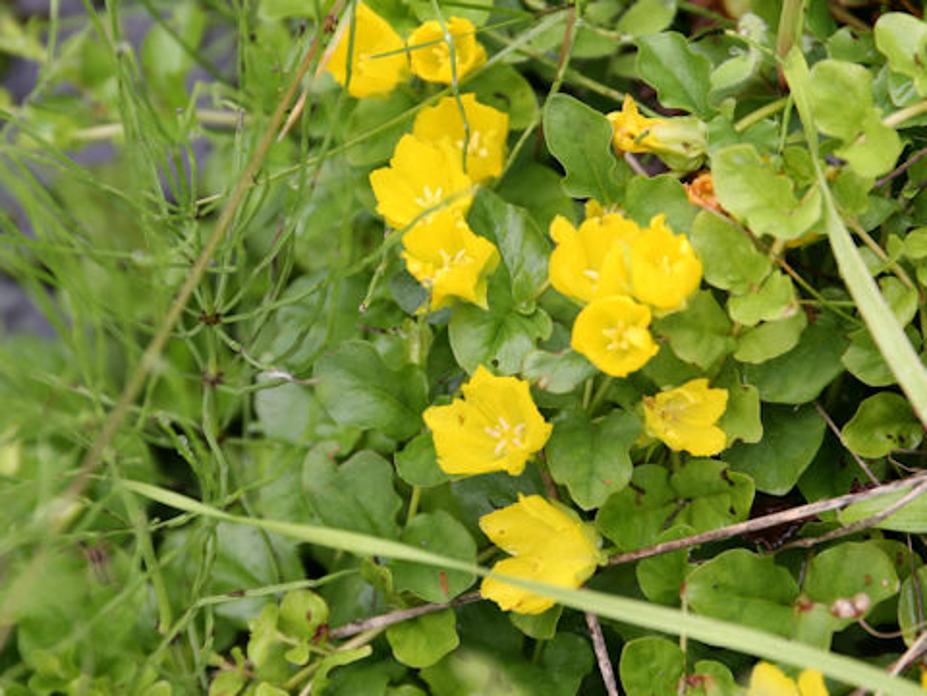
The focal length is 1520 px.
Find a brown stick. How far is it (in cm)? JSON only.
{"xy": [400, 615], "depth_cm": 30.1}
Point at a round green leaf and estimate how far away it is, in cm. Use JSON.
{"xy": [744, 590], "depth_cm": 28.1}
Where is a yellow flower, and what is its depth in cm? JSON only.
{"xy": [487, 426], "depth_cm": 28.8}
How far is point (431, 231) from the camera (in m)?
0.289
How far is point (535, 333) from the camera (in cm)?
29.4
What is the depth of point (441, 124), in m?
0.322
